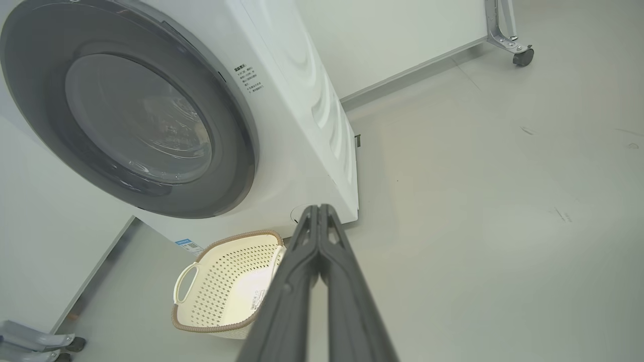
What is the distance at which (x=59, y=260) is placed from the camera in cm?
104.9

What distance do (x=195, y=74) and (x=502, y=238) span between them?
61.9 cm

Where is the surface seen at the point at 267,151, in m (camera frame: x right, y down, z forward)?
(-0.109, -0.057, 0.509)

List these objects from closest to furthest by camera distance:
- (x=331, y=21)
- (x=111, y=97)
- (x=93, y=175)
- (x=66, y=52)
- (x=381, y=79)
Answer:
(x=66, y=52)
(x=111, y=97)
(x=93, y=175)
(x=331, y=21)
(x=381, y=79)

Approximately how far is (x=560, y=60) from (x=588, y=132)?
36.3 cm

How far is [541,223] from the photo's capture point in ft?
1.53

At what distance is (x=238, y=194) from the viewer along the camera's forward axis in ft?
1.79

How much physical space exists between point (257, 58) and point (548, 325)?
0.60 metres

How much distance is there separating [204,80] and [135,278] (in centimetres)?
109.6

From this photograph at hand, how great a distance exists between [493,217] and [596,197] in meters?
0.18

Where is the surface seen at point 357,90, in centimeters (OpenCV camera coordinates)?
(15.8, -38.2, 107.3)

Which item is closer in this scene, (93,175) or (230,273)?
(93,175)

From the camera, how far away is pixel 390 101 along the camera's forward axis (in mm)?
1056

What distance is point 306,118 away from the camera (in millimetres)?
504

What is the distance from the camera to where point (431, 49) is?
953mm

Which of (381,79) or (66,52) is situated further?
(381,79)

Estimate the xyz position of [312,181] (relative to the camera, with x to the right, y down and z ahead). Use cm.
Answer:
(-2.0, 0.3, 55.9)

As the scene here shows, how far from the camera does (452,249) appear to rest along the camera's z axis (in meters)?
0.52

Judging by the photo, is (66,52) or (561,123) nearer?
(66,52)

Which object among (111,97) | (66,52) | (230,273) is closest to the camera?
(66,52)

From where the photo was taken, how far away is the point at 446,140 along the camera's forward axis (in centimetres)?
74.5

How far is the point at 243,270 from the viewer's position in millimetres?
719

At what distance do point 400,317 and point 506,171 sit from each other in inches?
16.32
